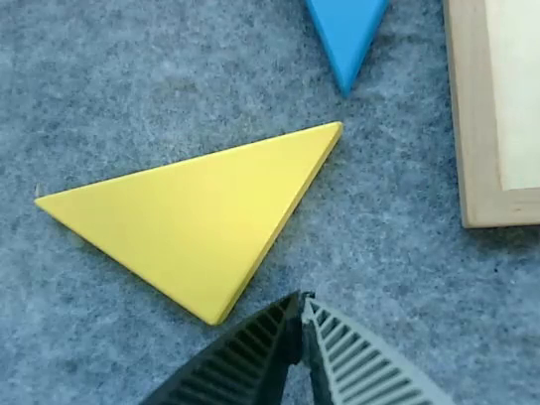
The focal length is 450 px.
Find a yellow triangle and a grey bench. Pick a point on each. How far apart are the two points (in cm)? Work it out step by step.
Yellow triangle: at (198, 218), depth ≈ 12.4 cm
Grey bench: at (99, 61), depth ≈ 14.0 cm
Offset in the image plane ≈ 6.0 cm
Depth offset = 14.0 − 12.4 = 1.6 cm
Straight-line distance = √(offset in the image plane² + depth offset²) = √(6.0² + 1.6²) = 6.2 cm
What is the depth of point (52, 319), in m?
0.136
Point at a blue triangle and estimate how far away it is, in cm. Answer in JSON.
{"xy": [343, 25], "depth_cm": 12.4}
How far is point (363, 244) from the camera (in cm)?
12.8
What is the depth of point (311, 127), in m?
0.131
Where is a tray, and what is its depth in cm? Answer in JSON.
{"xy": [472, 120], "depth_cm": 11.9}
